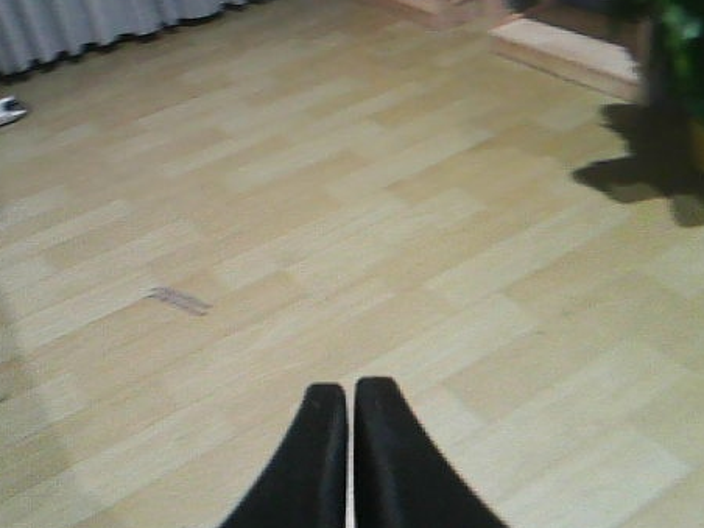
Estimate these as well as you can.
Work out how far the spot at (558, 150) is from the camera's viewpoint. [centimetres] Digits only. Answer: 194.6
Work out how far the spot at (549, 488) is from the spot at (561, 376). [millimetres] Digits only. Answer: 235
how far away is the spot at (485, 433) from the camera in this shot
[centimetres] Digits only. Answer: 126.9
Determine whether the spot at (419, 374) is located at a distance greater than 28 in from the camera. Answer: yes
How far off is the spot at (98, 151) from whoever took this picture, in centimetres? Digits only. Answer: 231.3
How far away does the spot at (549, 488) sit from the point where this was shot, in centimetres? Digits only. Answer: 117.1
